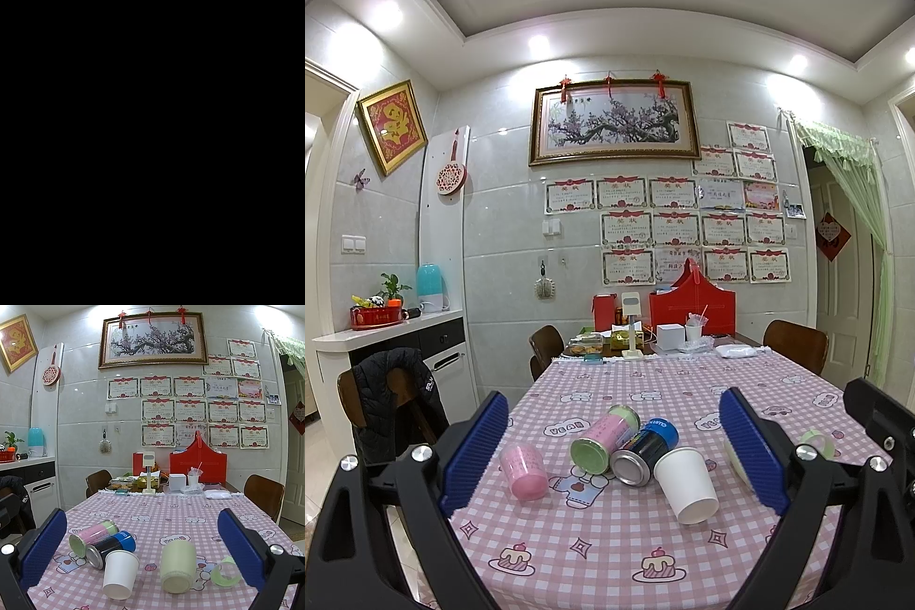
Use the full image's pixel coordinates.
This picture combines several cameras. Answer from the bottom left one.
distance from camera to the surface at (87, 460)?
1.64 metres

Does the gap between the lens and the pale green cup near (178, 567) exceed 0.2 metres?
yep

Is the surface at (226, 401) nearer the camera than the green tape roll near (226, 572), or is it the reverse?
the green tape roll near (226, 572)

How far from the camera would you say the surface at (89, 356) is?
1.58 metres

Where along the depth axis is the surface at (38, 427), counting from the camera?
1.66 metres

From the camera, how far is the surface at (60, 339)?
1.60 metres

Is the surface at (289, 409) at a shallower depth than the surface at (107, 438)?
nope

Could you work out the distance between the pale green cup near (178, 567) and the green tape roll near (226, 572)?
0.13 metres

